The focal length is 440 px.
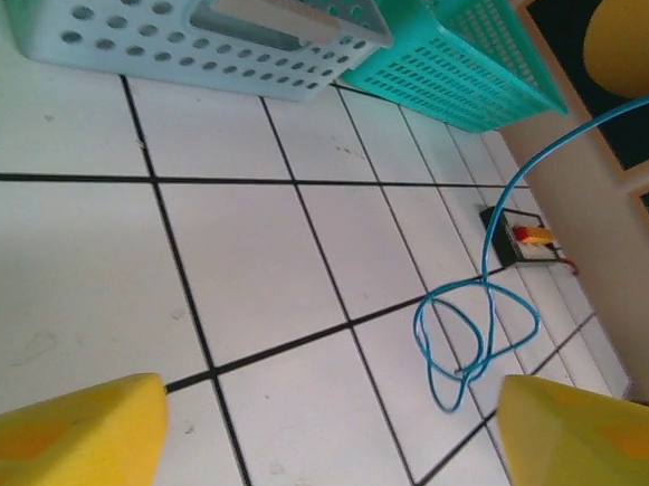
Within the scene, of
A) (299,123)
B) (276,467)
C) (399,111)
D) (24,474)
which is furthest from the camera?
(399,111)

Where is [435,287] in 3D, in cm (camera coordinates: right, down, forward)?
(9.0, 3.6, 36.0)

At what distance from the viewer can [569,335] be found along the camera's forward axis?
0.517 meters

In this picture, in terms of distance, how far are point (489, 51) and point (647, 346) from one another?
47.9cm

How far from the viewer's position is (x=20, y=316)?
160 millimetres

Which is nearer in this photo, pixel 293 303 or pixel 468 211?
pixel 293 303

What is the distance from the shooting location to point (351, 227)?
0.317 m

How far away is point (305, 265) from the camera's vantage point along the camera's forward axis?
10.64 inches

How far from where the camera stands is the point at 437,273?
37.3 centimetres

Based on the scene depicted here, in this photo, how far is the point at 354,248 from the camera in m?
0.310

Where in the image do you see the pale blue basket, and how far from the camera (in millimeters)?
(170, 49), 225 millimeters

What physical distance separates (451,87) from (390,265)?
211 millimetres

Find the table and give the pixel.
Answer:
(69,289)

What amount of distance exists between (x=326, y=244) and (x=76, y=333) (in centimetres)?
16.0

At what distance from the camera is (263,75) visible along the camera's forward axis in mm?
280

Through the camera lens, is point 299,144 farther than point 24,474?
Yes

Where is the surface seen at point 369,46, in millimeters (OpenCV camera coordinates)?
(29, -129, 287)

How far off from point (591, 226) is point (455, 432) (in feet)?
1.684

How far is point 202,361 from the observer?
0.200 m

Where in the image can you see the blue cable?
[480,341]
